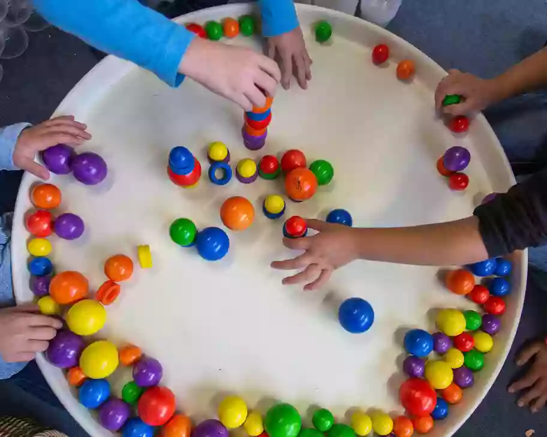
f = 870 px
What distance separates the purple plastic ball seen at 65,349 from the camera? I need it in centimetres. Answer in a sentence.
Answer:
The purple plastic ball seen at 65,349 appears at a camera distance of 132.5 cm.
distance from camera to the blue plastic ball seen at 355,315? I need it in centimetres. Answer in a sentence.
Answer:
The distance between the lens and the blue plastic ball seen at 355,315 is 136.2 cm.
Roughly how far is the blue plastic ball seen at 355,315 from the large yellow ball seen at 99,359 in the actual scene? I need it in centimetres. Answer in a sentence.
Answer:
The blue plastic ball seen at 355,315 and the large yellow ball seen at 99,359 are 39.9 cm apart.
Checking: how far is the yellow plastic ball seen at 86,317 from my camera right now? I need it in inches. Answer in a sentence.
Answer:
Seen from the camera, the yellow plastic ball seen at 86,317 lies at a depth of 52.0 in.
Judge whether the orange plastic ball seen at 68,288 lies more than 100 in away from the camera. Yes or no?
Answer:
no
